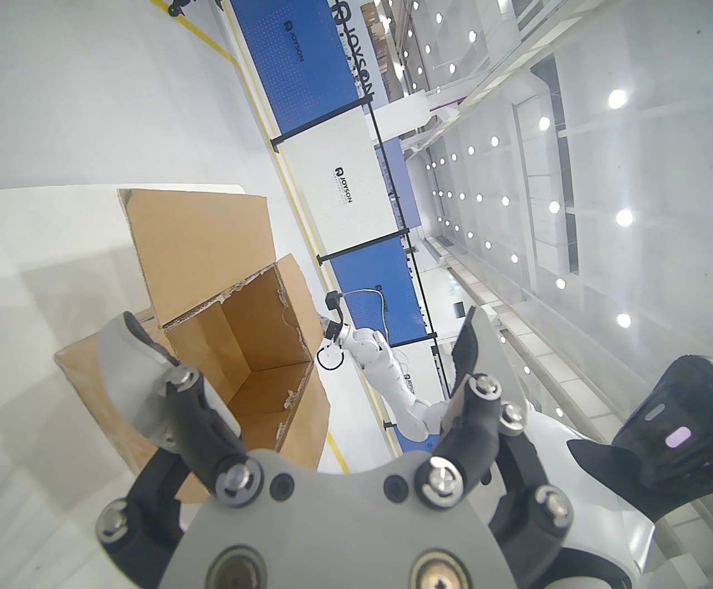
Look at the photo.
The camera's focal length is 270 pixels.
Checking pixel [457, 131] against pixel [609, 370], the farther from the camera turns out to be pixel [457, 131].
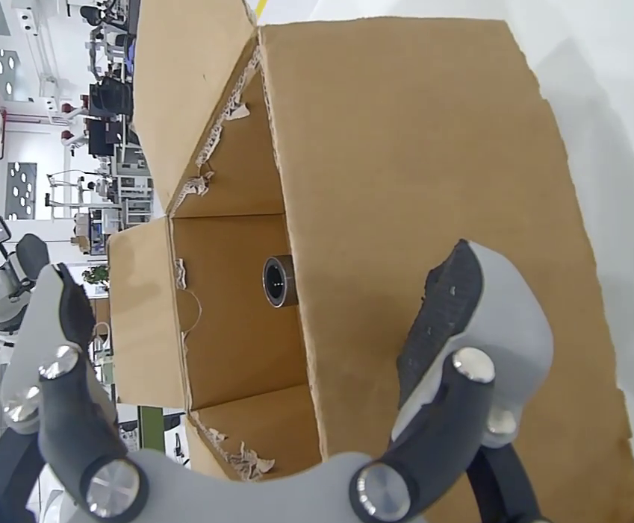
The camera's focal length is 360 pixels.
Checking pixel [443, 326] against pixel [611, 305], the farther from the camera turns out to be pixel [611, 305].
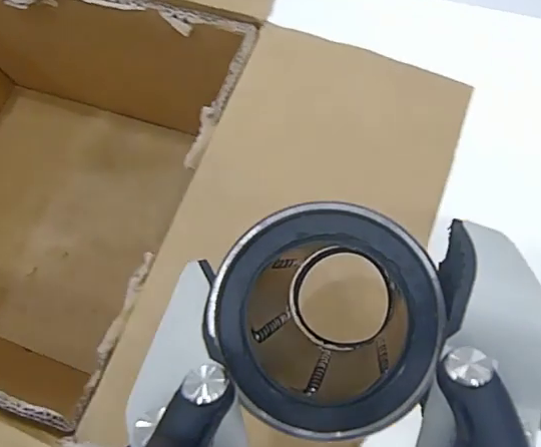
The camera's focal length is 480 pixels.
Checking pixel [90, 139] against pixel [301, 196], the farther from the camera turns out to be pixel [90, 139].
